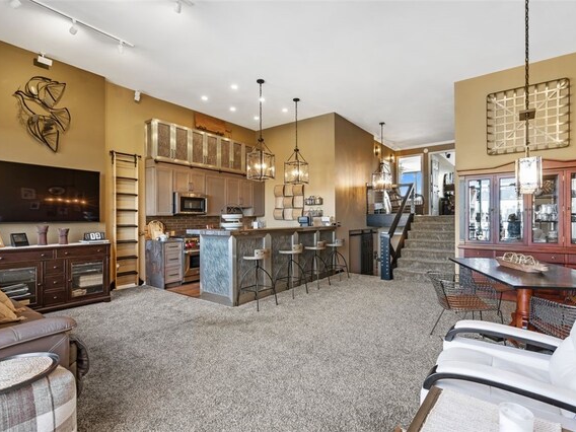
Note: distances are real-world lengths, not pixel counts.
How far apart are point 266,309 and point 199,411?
7.51ft

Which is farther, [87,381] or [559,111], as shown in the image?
[559,111]

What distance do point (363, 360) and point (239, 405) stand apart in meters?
1.19

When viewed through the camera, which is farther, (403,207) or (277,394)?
(403,207)

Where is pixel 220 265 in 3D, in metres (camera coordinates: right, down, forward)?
(-1.04, 0.76, 4.79)

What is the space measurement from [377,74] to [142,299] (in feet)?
17.6

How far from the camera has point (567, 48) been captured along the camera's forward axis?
13.9ft

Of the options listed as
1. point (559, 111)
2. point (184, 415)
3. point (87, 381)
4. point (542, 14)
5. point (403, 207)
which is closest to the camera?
point (184, 415)

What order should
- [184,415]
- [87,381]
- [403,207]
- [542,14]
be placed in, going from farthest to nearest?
[403,207] → [542,14] → [87,381] → [184,415]

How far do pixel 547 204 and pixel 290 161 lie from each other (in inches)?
200

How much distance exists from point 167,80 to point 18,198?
9.60ft

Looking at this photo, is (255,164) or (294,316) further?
(255,164)

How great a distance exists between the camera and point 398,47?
4.31 meters

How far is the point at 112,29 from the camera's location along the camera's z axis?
405cm

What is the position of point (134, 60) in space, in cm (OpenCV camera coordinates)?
(-237, -241, 483)

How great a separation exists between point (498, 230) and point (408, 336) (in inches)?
106

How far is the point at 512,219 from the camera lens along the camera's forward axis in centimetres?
467

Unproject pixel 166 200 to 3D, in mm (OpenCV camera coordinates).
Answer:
(-2396, -311, 6167)

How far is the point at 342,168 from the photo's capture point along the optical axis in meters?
7.35

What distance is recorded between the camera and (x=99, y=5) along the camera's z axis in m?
3.57

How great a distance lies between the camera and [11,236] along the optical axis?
4.40 m

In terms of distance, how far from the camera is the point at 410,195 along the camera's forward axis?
878 cm

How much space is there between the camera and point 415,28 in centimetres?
388
